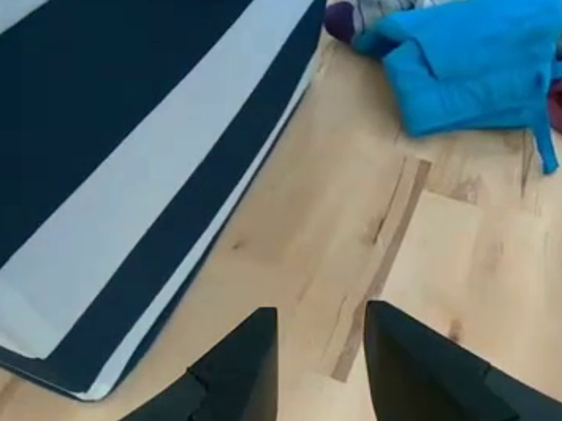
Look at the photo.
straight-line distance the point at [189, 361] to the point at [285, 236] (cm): 11.0
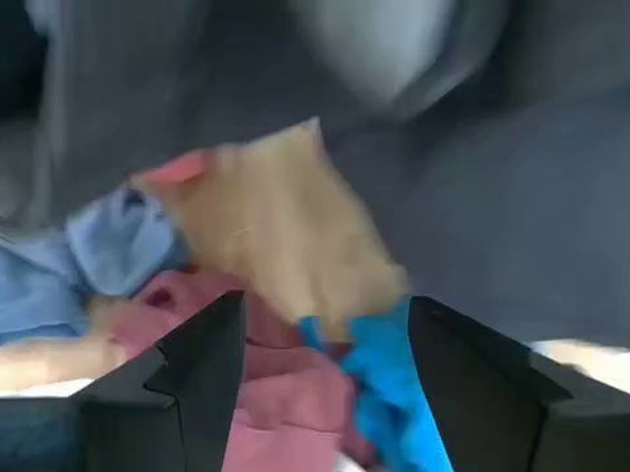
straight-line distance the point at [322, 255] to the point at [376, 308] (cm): 6.3
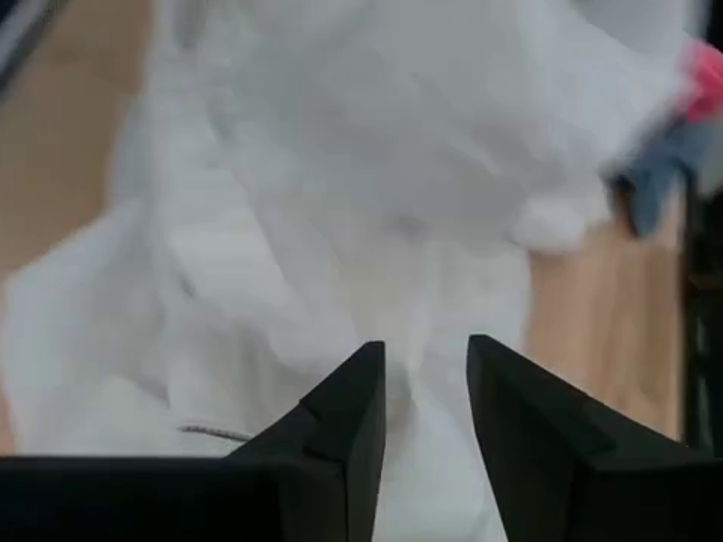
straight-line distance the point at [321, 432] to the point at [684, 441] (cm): 37.4
